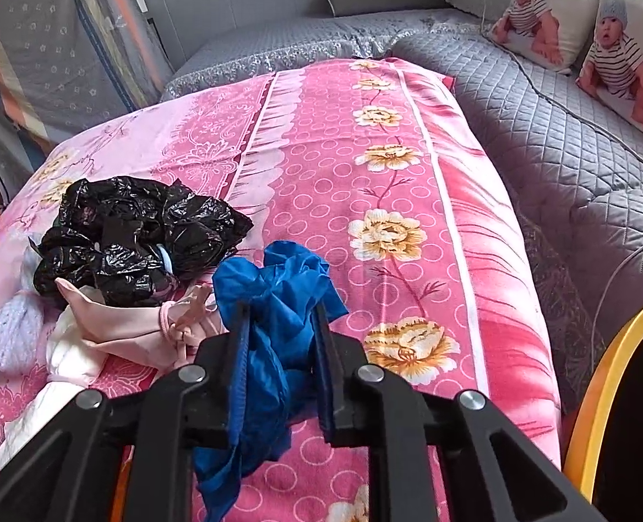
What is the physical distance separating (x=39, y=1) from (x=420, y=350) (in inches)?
89.16

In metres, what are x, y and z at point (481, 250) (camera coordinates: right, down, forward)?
(0.106, -0.004, 0.206)

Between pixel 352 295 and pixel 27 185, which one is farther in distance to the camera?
pixel 27 185

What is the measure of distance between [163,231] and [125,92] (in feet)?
6.035

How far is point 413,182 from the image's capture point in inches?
9.88

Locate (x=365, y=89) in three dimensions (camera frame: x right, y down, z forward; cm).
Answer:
(5.8, -20.7, 37.3)

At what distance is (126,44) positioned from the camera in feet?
4.239

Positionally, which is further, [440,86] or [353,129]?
[440,86]

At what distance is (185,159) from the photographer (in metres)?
0.358

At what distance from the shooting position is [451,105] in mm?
372

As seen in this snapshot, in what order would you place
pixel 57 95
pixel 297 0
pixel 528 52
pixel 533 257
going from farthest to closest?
pixel 297 0
pixel 57 95
pixel 528 52
pixel 533 257

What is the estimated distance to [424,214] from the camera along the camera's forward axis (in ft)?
0.750

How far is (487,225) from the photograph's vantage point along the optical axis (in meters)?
0.228

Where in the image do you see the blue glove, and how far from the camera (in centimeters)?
(275,305), 10.8 centimeters

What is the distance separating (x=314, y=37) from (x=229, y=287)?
1401mm

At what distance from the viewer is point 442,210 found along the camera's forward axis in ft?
0.753

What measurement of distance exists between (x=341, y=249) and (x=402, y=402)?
0.487 feet

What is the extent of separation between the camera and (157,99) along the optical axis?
5.126 ft
